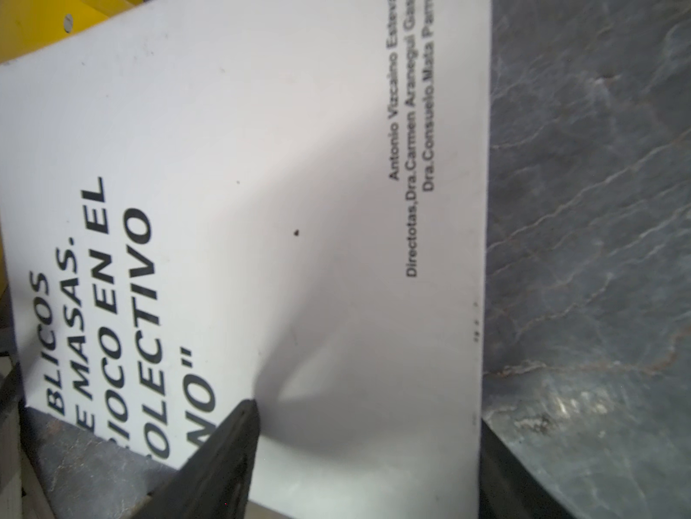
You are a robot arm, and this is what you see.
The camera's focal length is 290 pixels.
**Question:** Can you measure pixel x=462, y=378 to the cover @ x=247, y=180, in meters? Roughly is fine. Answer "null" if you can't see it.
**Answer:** About 0.08 m.

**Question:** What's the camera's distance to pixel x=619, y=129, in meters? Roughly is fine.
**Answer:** About 0.08 m.

